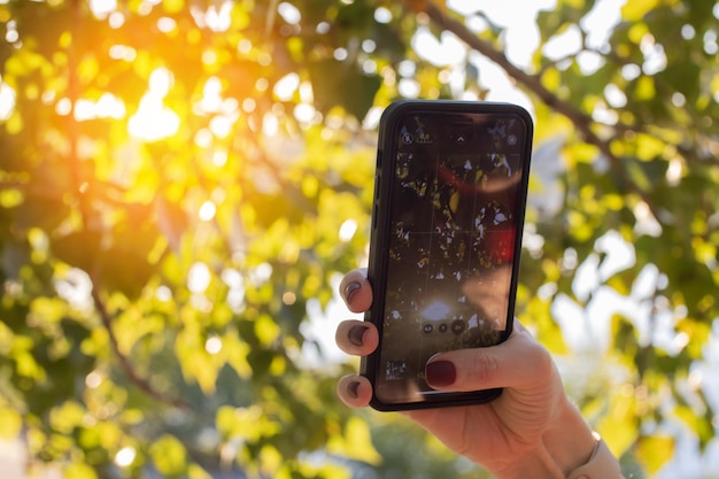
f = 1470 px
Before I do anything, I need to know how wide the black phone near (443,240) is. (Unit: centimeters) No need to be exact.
7 cm
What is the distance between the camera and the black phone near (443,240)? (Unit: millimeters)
723 mm
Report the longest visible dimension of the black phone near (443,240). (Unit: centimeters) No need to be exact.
15 cm
